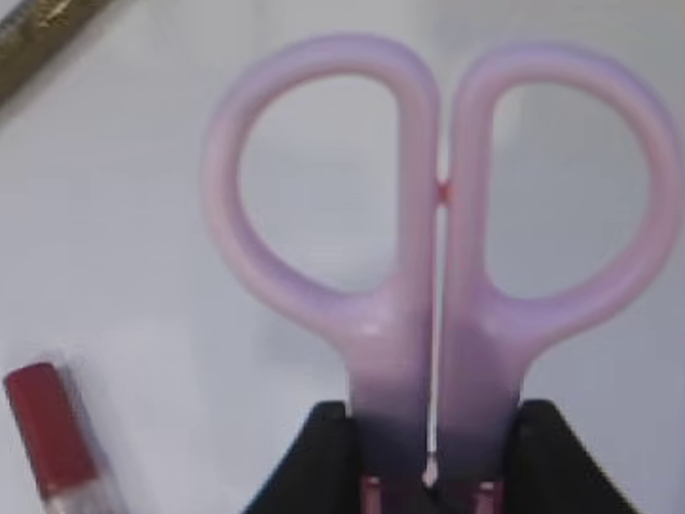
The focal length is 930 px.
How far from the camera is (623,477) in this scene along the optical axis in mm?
225

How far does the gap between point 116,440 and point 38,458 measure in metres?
0.019

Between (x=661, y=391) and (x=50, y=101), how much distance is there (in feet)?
0.603

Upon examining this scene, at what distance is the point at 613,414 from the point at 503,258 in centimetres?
4.8

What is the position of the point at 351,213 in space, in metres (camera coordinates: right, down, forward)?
(0.003, -0.012, 0.250)

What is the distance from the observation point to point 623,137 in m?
0.240

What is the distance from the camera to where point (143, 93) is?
26.7cm

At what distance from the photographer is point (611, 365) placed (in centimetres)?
23.0

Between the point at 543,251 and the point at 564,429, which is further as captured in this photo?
the point at 543,251

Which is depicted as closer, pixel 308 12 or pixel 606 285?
pixel 606 285

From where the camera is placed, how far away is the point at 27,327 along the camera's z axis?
10.26 inches

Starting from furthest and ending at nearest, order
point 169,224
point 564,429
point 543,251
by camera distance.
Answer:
point 169,224, point 543,251, point 564,429

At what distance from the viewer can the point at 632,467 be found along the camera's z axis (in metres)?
0.225

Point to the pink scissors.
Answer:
[437,222]

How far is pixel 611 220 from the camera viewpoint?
0.776 feet

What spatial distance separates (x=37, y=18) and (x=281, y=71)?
0.183m

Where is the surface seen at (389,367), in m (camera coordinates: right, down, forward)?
(0.006, 0.013, 0.110)

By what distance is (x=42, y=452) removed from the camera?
241 mm
